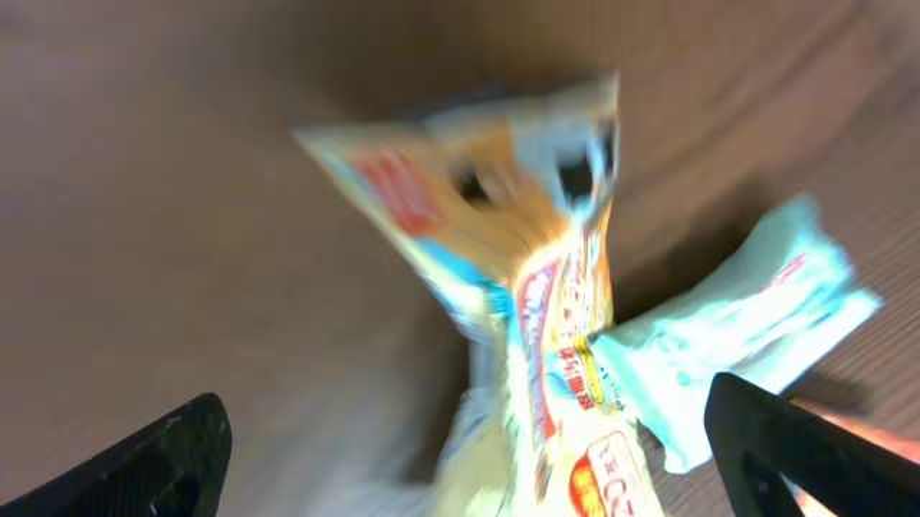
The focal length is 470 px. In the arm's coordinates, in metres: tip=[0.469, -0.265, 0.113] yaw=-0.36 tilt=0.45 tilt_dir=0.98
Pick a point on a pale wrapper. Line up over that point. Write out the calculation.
Pale wrapper: at (748, 331)
Going straight down, the gripper lands at: (428, 334)
Error right in the picture ≈ 0.134 m
Error up in the picture ≈ 0.004 m
Picture right, in the arm's axes = (cos(yaw), sin(yaw)) = (cos(-0.36), sin(-0.36)) = (0.936, -0.352)
Picture up, in the arm's axes = (-sin(yaw), cos(yaw)) = (0.352, 0.936)
Move = error right · picture right + error up · picture up = 0.134 · (0.936, -0.352) + 0.004 · (0.352, 0.936) = (0.127, -0.043) m
Goal = tip + move = (0.469, -0.265) + (0.127, -0.043) = (0.596, -0.308) m
Distance to move = √(0.127² + (-0.043)²) = 0.134 m
Lined up before the move (within 0.02 m)? 0.134 ≥ 0.02, so no
